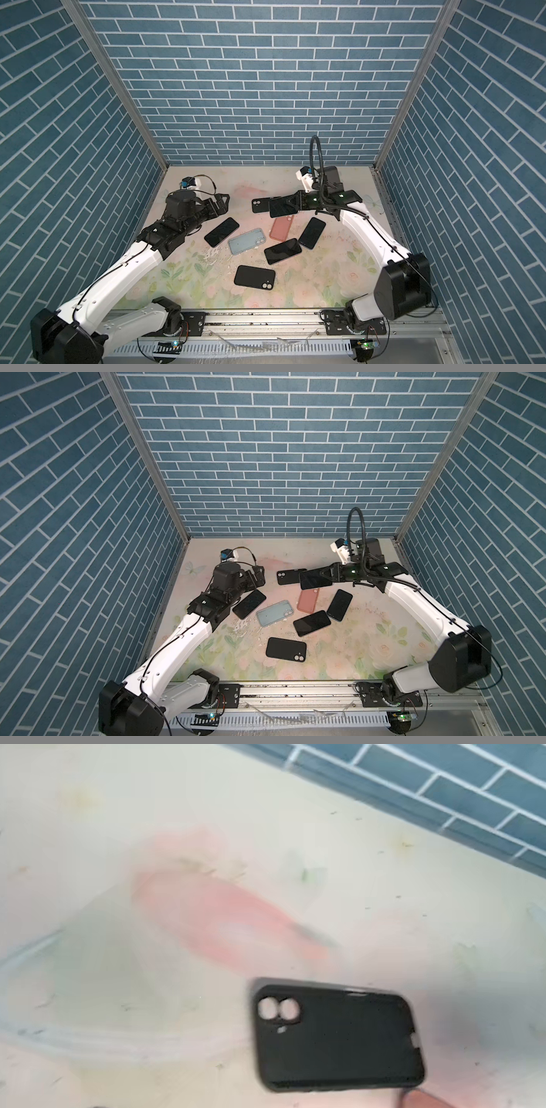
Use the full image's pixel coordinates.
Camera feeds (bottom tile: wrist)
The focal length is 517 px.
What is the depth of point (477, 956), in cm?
54.4
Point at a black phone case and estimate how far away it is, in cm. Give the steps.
Pixel: (336, 1038)
Endpoints: (336, 986), (339, 1090)
Size in the image = √((339 − 336)² + (1090 − 986)²) = 104 px
Physical size ≈ 7.7 cm
Distance from the camera = focal length × physical size / size in the image = 517 × 7.7 / 104 = 38.3 cm
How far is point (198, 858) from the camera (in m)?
0.425
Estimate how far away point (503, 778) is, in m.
0.595
